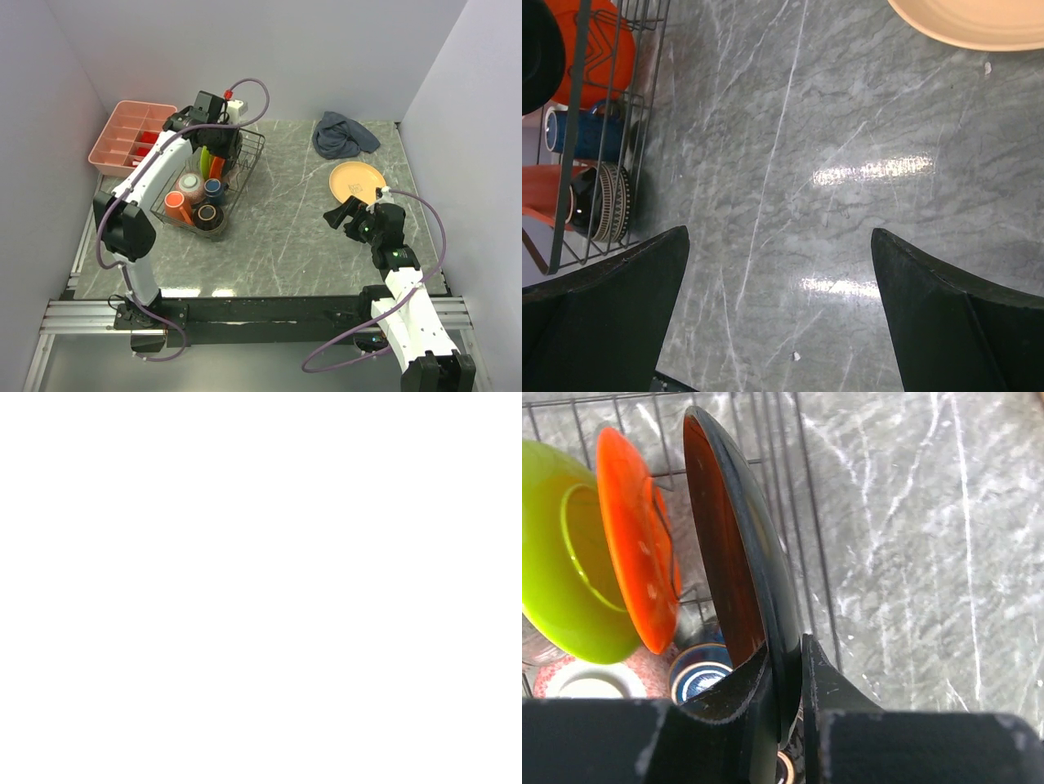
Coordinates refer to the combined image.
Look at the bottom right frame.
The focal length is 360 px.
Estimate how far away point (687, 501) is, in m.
0.319
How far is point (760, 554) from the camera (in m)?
0.109
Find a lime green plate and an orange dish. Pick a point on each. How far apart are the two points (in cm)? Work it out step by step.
Lime green plate: at (553, 579), depth ≈ 18.9 cm
Orange dish: at (635, 541), depth ≈ 19.0 cm
Offset in the image plane ≈ 4.8 cm
Depth offset = 19.0 - 18.9 = 0.1 cm
Distance = √(offset in the image plane² + depth offset²) = √(4.8² + 0.1²) = 4.8 cm
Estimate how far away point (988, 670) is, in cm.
40.7
